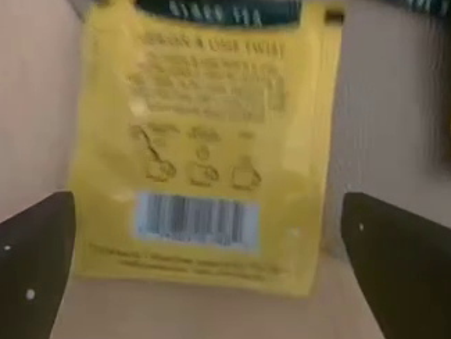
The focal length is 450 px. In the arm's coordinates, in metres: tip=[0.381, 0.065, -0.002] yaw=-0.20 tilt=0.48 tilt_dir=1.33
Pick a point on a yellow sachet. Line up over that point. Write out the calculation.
Yellow sachet: at (200, 160)
Spot straight below the gripper: (212, 210)
Offset right in the picture ≈ -0.004 m
Offset up in the picture ≈ 0.013 m
Picture right, in the arm's axes = (cos(yaw), sin(yaw)) = (cos(-0.20), sin(-0.20)) = (0.980, -0.199)
Picture up, in the arm's axes = (-sin(yaw), cos(yaw)) = (0.199, 0.980)
Move = offset right × picture right + offset up × picture up = -0.004 × (0.980, -0.199) + 0.013 × (0.199, 0.980) = (-0.001, 0.014) m
New position = tip + move = (0.381, 0.065) + (-0.001, 0.014) = (0.380, 0.079) m
Distance to move = √((-0.001)² + 0.014²) = 0.014 m
Lined up already (within 0.02 m)? 0.014 < 0.02, so yes
